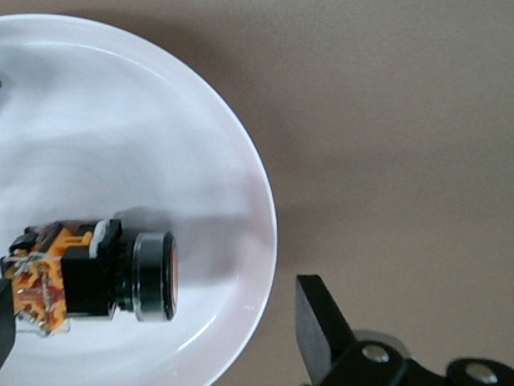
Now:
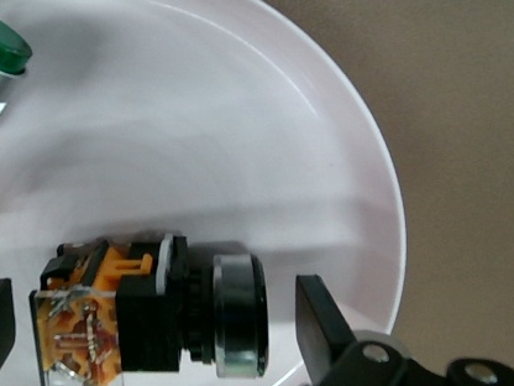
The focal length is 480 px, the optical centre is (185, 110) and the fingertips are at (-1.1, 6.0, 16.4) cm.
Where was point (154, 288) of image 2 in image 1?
[88, 253]
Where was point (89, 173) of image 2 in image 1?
[48, 172]
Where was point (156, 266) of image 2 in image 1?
[91, 239]
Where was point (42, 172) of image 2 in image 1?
[13, 171]
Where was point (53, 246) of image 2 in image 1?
[22, 228]
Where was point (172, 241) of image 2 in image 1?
[108, 223]
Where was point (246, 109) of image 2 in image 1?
[163, 124]
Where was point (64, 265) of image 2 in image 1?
[27, 239]
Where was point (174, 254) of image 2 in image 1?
[109, 231]
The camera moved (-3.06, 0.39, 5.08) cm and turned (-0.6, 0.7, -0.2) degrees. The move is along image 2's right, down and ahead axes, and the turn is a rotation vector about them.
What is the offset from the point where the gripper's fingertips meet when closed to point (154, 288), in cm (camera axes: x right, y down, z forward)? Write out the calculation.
Match in image 1: (88, 253)
Lens distortion: small
Corrected for the turn = (88, 253) rotated by (0.6, -0.7, 0.2) degrees = (82, 248)
Disparity in x = 82 - 154 = -72 px
Pixels from centre = 82 - 185 = -103 px
Depth = (focal length * move right - pixels from centre * move ahead) / disparity = (480 * (-3.06) - (-103) * 5.08) / (-72) = (-1468.8 - (-523.24)) / (-72) = -945.56 / (-72) = 13.1 cm
Right of the camera = (x - centre x) * depth / focal length = (154 - 185) * 13.1 / 480 = -0.8 cm
Down from the camera = (y - centre y) * depth / focal length = (288 - 110) * 13.1 / 480 = 4.9 cm
Offset = (right, down, depth) - fingertips = (-0.8, 4.9, 13.1) - (-1.1, 6.0, 16.4) = (0.3, -1.1, -3.3) cm
Between the fingers? maybe
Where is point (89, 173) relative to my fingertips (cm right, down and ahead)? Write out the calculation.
Match in image 1: (48, 172)
Lens distortion: small
Corrected for the turn = (48, 172) rotated by (0.6, -0.7, 0.2) degrees = (42, 167)
Disparity in x = 42 - 89 = -47 px
Pixels from centre = 42 - 185 = -143 px
Depth = (focal length * move right - pixels from centre * move ahead) / disparity = (480 * (-3.06) - (-143) * 5.08) / (-47) = (-1468.8 - (-726.44)) / (-47) = -742.36 / (-47) = 15.8 cm
Right of the camera = (x - centre x) * depth / focal length = (89 - 185) * 15.8 / 480 = -3.2 cm
Down from the camera = (y - centre y) * depth / focal length = (173 - 110) * 15.8 / 480 = 2.1 cm
Offset = (right, down, depth) - fingertips = (-3.2, 2.1, 15.8) - (-1.1, 6.0, 16.4) = (-2.1, -3.9, -0.6) cm
Between the fingers? no
